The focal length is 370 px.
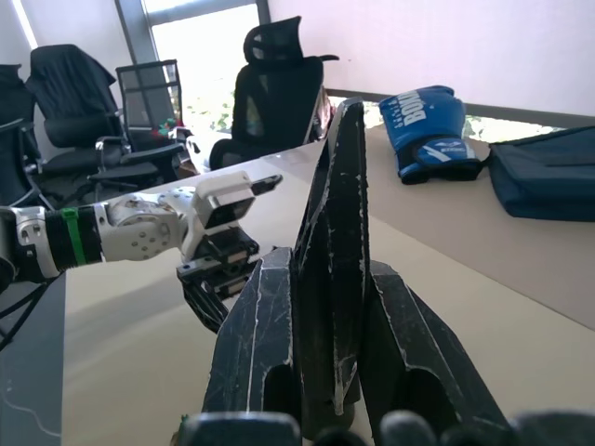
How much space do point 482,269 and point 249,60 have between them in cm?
121.3

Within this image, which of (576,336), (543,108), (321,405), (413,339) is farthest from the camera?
(543,108)

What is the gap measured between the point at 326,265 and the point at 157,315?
1.185 feet

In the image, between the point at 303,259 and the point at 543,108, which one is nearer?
the point at 303,259

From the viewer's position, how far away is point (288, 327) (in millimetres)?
61

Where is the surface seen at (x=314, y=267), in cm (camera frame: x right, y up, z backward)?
(0.3, -1.0, -7.5)

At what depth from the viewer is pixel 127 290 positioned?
1.383 ft

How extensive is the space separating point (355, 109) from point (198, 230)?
261mm

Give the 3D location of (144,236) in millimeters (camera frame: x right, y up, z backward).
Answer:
(-143, -16, -334)

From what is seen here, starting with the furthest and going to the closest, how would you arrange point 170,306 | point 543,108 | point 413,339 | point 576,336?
1. point 543,108
2. point 170,306
3. point 576,336
4. point 413,339

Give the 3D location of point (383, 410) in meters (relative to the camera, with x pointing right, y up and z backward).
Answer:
(0.015, -0.034, -0.064)

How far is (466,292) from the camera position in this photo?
0.356 m

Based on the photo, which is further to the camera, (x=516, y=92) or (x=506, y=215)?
(x=516, y=92)

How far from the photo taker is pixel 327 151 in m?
0.077

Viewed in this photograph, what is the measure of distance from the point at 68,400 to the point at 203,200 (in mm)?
200

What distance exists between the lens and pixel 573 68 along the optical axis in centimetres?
72.6

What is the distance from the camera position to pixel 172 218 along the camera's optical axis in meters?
0.336

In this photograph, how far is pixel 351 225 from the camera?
0.231 feet

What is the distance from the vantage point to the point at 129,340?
1.161 feet

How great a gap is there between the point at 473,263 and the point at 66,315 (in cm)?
45.1

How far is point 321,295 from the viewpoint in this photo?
0.243 ft

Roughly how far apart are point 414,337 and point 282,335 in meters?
0.023

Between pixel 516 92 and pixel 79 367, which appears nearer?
pixel 79 367
